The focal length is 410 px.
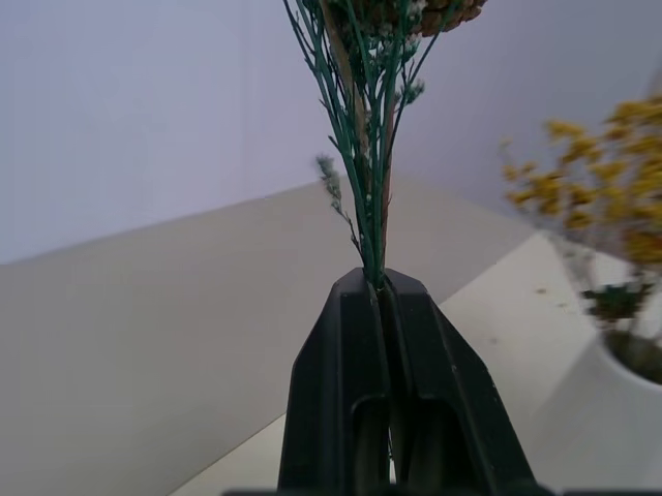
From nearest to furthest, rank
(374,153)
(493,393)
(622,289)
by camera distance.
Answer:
(493,393) → (374,153) → (622,289)

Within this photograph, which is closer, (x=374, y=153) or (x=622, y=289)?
(x=374, y=153)

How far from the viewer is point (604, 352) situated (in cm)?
25.0

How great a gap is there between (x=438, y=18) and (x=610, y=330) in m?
0.24

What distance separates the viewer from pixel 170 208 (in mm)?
588

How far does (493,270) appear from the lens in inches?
22.97

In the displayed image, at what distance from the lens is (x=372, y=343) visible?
69 mm

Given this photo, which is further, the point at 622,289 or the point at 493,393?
the point at 622,289

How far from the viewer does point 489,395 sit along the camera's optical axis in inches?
2.50

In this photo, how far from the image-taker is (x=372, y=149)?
0.291 feet

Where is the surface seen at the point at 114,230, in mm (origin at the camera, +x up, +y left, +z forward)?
(25, 290, 545)

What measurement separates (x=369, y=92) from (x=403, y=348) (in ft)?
0.18

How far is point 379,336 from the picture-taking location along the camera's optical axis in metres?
0.07

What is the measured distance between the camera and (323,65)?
9.2cm

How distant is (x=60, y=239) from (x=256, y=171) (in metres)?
0.29

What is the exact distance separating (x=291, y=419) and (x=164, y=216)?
58.0 centimetres

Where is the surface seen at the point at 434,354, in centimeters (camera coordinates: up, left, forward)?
(-1.7, -1.7, 6.7)

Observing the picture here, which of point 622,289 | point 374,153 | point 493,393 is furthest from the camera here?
point 622,289

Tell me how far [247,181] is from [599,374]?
544 millimetres

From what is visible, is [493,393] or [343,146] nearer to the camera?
[493,393]

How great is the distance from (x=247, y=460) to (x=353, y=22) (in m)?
0.33

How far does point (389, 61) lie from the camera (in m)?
0.09

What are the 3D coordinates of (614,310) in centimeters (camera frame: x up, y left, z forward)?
(-3.8, -17.5, 24.8)
